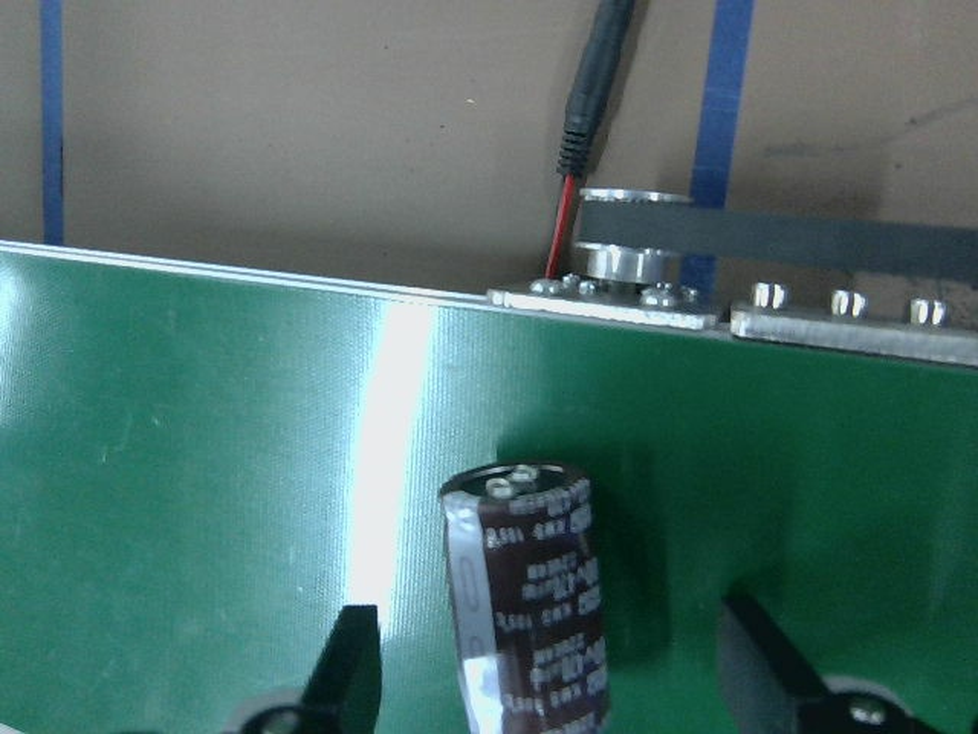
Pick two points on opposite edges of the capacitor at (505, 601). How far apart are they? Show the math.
Physical size: about 2.9 cm
Endpoints: (453, 606), (600, 593)
Size in pixels = sqrt((600 - 453)^2 + (606 - 593)^2) = 148 px
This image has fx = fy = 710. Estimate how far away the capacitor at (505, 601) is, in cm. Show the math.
Distance = focal length * physical size / size in pixels = 710 * 2.9 / 148 = 13.9 cm
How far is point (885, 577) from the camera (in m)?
0.138
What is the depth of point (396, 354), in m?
0.166
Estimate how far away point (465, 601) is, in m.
0.134
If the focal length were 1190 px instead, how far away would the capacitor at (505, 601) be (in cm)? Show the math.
Distance = focal length * physical size / size in pixels = 1190 * 2.9 / 148 = 23.3 cm
